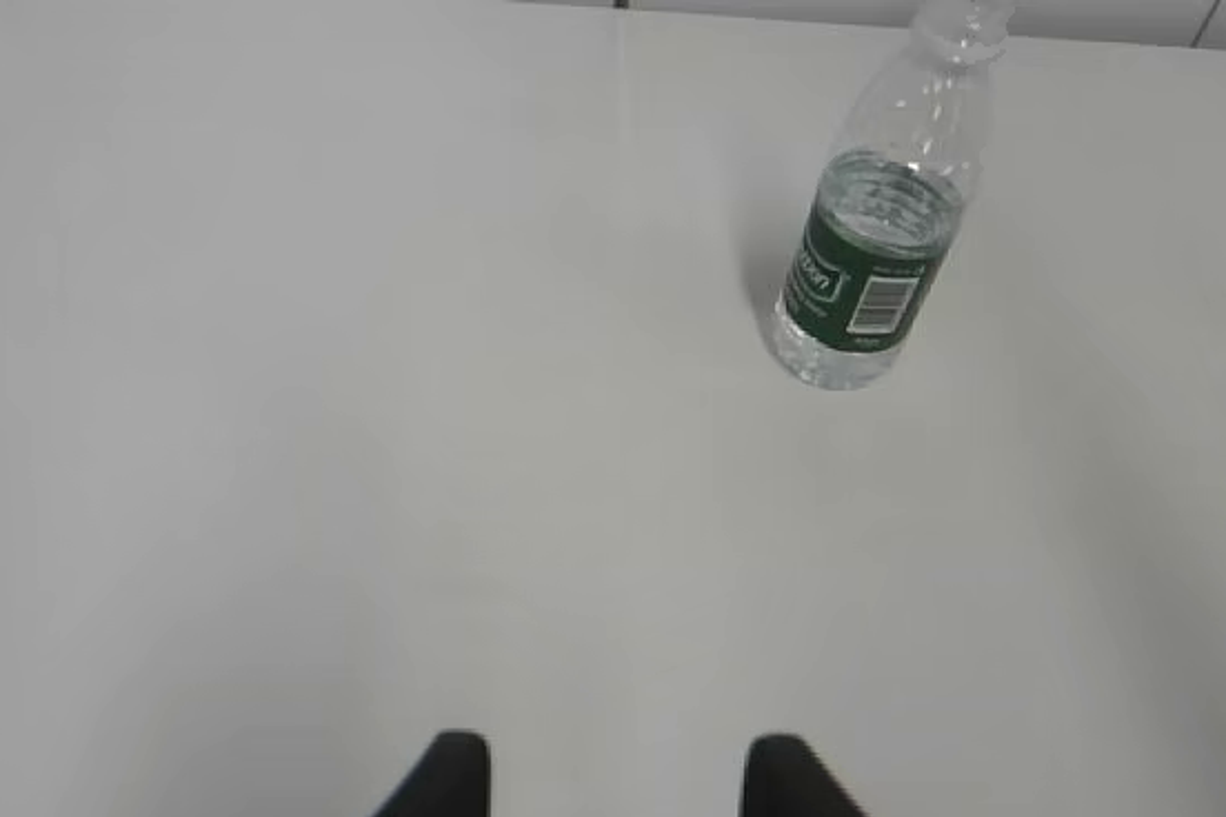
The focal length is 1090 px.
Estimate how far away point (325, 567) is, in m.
0.391
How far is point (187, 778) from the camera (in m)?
0.337
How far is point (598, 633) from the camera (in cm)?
38.7
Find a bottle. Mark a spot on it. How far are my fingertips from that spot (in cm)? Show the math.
Where the fingertips would meet: at (626, 782), depth ≈ 12.0 cm
Bottle: at (900, 178), depth ≈ 41.1 cm
Forward = object depth − fingertip depth = 41.1 − 12.0 = 29.1 cm
Right of the fingertips ≈ 10.8 cm
Down from the fingertips ≈ -15.0 cm
Distance = √(forward² + right² + down²) = √(29.1² + 10.8² + (-15.0)²) = 34.5 cm
